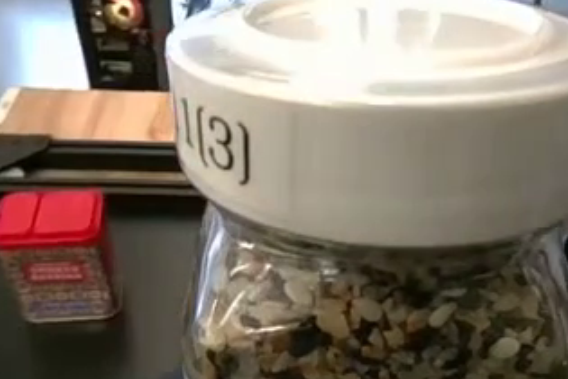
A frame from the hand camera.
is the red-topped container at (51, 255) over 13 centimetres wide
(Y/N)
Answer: N.
